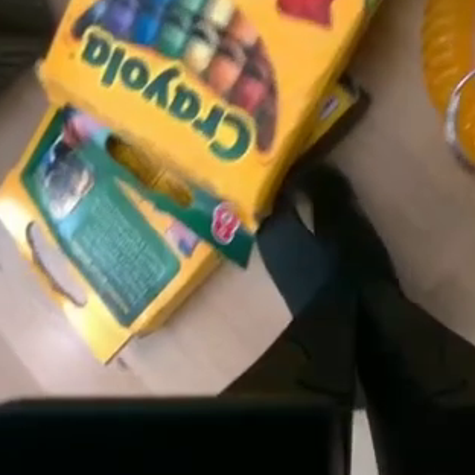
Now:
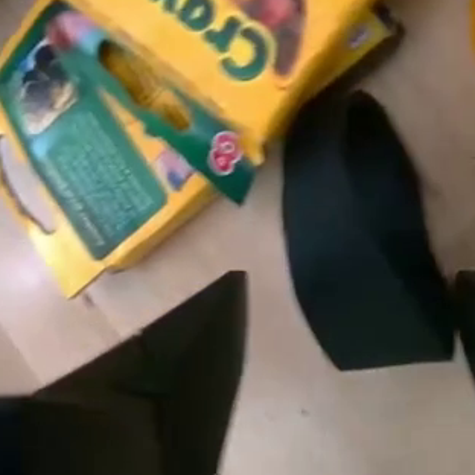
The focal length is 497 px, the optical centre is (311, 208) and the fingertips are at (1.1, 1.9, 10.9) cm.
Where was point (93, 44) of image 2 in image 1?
[101, 138]
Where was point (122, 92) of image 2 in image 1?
[130, 176]
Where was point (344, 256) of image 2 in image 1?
[337, 309]
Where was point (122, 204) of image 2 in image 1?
[142, 274]
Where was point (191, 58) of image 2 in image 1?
[184, 145]
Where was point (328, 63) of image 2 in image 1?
[303, 135]
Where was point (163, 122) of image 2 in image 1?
[169, 199]
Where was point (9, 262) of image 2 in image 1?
[49, 336]
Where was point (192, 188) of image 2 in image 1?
[200, 254]
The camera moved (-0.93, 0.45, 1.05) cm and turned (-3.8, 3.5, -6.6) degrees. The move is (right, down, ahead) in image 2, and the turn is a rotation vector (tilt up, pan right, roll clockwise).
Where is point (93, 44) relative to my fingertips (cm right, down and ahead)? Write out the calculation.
Same point in image 1: (101, 138)
Lens distortion: small
With the camera's turn undone = (101, 138) rotated by (3.8, -3.5, 6.6) degrees = (73, 75)
Shift in y = 75 − 44 = 31 px
Pixels from centre = 75 − 208 = -133 px
Depth = (focal length × move down − pixels from centre × move ahead) ÷ shift = (497 × 0.45 − (-133) × 1.05) ÷ 31 = (223.65 − (-139.65)) ÷ 31 = 363.3 ÷ 31 = 11.7 cm
Right of the camera = (x − centre x) × depth ÷ focal length = (93 − 311) × 11.7 ÷ 497 = -5.1 cm
Down from the camera = (y − centre y) × depth ÷ focal length = (44 − 208) × 11.7 ÷ 497 = -3.9 cm
Offset = (right, down, depth) − fingertips = (-5.1, -3.9, 11.7) − (1.1, 1.9, 10.9) = (-6.2, -5.8, 0.8) cm
Between the fingers? no
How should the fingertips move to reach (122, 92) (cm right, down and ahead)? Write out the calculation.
Same point in image 1: (130, 176)
Lens distortion: small
With the camera's turn undone = (130, 176) rotated by (3.8, -3.5, 6.6) degrees = (100, 118)
Shift in y = 118 − 92 = 26 px
Pixels from centre = 118 − 208 = -90 px
Depth = (focal length × move down − pixels from centre × move ahead) ÷ shift = (497 × 0.45 − (-90) × 1.05) ÷ 26 = (223.65 − (-94.5)) ÷ 26 = 318.15 ÷ 26 = 12.2 cm
Right of the camera = (x − centre x) × depth ÷ focal length = (122 − 311) × 12.2 ÷ 497 = -4.6 cm
Down from the camera = (y − centre y) × depth ÷ focal length = (92 − 208) × 12.2 ÷ 497 = -2.8 cm
Offset = (right, down, depth) − fingertips = (-4.6, -2.8, 12.2) − (1.1, 1.9, 10.9) = (-5.7, -4.7, 1.3) cm
Between the fingers? no
